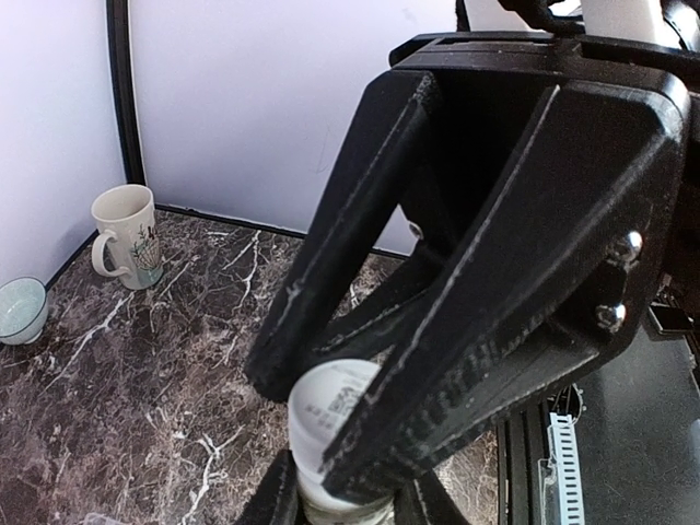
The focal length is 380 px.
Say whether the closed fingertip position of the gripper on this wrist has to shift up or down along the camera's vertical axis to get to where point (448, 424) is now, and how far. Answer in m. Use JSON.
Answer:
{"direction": "up", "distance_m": 0.027}

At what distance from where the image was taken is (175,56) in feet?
1.800

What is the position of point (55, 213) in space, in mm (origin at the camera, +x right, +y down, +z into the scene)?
(-489, -86, 511)

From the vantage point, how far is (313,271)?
0.074m

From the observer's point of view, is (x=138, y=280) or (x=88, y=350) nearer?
(x=88, y=350)

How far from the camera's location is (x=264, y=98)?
1.906ft

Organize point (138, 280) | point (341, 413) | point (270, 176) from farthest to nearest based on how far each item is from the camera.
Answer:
point (270, 176) > point (138, 280) > point (341, 413)

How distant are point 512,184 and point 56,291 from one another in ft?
2.149

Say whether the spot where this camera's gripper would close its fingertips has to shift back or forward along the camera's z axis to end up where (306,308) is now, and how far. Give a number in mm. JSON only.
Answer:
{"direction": "back", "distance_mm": 18}

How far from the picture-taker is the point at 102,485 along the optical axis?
1.003 feet

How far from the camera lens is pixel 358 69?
52.6 centimetres

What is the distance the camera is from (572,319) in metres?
0.070

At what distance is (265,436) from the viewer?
0.391 m

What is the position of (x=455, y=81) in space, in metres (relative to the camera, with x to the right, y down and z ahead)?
(0.025, -0.040, 0.073)

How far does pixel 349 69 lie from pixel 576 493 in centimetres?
68.3

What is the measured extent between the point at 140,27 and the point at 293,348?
71.7 centimetres

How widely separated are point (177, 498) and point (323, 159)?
55.5 centimetres

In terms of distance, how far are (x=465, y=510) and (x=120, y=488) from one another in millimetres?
382

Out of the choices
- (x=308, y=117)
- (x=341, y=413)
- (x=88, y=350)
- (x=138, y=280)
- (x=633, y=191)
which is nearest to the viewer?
(x=633, y=191)

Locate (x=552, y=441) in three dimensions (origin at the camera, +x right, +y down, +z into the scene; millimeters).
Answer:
(284, 237, 409)

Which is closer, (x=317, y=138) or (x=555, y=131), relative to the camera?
(x=555, y=131)

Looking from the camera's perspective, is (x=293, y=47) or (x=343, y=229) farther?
(x=293, y=47)

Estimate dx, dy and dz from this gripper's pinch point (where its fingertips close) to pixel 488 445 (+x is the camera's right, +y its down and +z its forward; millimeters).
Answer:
(181, 172, 314)

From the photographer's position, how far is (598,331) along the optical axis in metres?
0.065

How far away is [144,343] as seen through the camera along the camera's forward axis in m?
0.455

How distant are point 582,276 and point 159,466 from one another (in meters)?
0.437

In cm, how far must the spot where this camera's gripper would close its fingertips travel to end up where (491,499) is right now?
38.1
